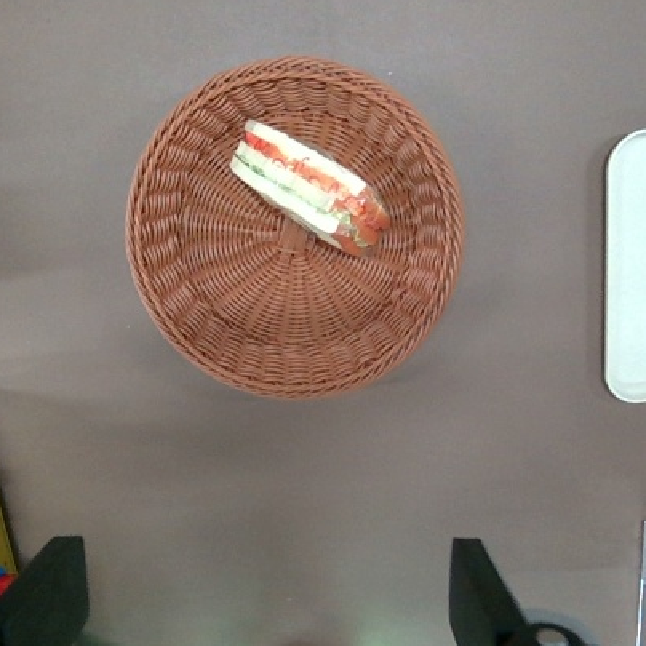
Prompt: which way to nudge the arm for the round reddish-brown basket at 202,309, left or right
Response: Pretty sure it's left.

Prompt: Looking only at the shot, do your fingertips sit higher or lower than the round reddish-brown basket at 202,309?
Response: The fingertips are lower in the shot.

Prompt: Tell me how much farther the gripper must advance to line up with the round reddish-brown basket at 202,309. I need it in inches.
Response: The round reddish-brown basket at 202,309: 17.2 inches.

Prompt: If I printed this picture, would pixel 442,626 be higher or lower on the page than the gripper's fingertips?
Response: In the picture, pixel 442,626 appears lower than the gripper's fingertips.

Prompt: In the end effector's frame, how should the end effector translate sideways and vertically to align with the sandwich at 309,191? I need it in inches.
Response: It's 0.3 inches right and 4.7 inches up in the gripper's frame.

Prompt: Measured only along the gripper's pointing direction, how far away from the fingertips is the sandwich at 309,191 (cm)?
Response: 33.1 centimeters forward.

